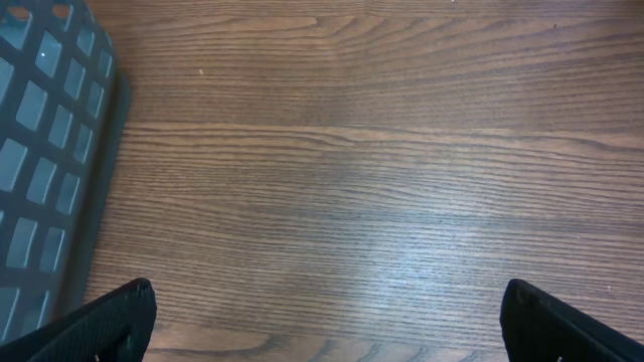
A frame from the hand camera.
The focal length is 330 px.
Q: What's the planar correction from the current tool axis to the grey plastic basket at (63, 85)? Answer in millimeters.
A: left by 162 millimeters, then up by 37 millimeters
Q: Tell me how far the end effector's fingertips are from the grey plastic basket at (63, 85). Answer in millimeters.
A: 215 millimeters
